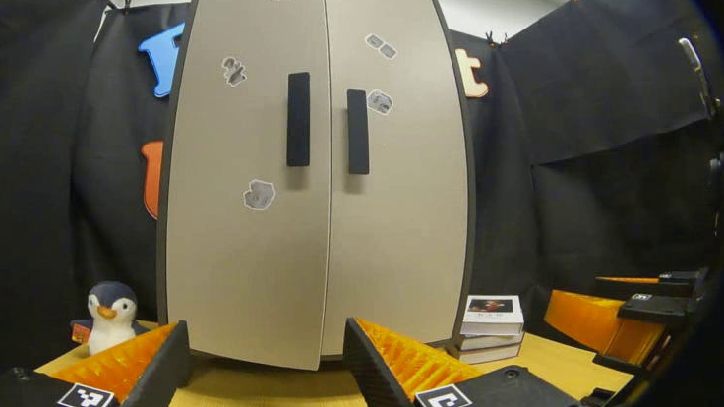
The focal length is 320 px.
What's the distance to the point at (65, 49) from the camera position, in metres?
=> 0.547 m
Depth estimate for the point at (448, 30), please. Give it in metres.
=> 0.514 m
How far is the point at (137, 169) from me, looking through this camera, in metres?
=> 0.793 m
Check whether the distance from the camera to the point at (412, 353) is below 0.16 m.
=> Yes
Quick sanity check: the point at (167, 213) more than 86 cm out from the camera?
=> No
